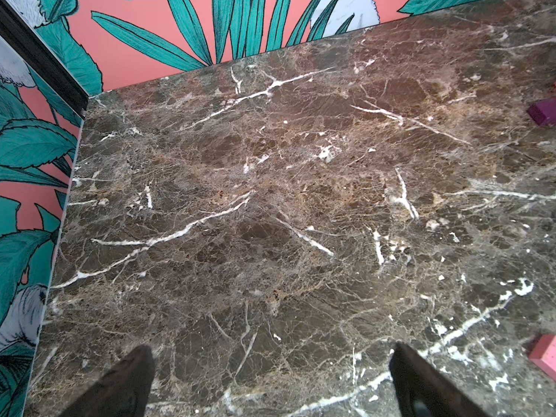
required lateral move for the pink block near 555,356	Right.
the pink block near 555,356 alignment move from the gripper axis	Right by 25.5 centimetres; down by 11.8 centimetres.
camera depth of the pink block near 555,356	22.3 centimetres.
